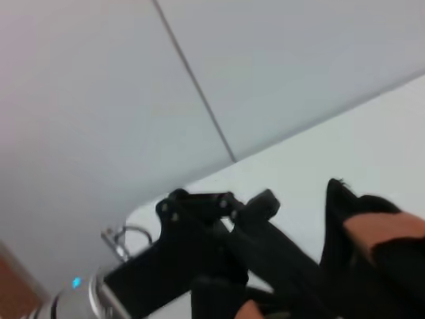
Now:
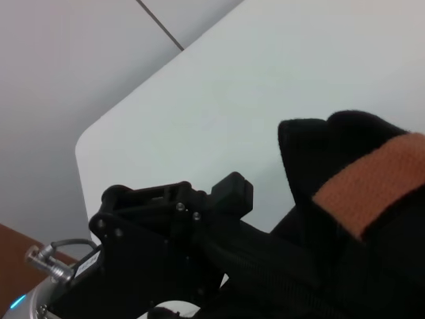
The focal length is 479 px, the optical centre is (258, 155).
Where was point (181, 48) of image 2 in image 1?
[235, 161]
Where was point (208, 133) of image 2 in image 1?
hidden
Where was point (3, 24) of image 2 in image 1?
[106, 111]
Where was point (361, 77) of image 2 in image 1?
hidden
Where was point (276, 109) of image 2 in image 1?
[305, 216]
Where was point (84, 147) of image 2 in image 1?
[133, 221]
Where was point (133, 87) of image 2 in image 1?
[186, 183]
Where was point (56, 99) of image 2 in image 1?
[123, 178]
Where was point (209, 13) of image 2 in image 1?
[263, 139]
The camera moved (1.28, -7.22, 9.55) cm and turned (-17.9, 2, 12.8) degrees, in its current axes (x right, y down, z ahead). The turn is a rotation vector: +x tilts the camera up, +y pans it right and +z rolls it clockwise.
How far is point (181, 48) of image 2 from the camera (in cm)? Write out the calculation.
Match in image 1: (235, 161)
Lens distortion: small
Corrected for the turn = (235, 161) rotated by (17.9, -2, -12.8) degrees = (201, 15)
Parallax in y = 15 - 48 = -33 px
Pixels from centre = 15 - 155 = -140 px
Depth = (focal length * move down - pixels from centre * move ahead) / parallax = (479 * (-7.22) - (-140) * 9.55) / (-33) = (-3458.38 - (-1337)) / (-33) = -2121.38 / (-33) = 64.3 cm
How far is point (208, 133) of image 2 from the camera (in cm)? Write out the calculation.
Match in image 1: hidden, so can't triangulate
Depth: about 51.3 cm
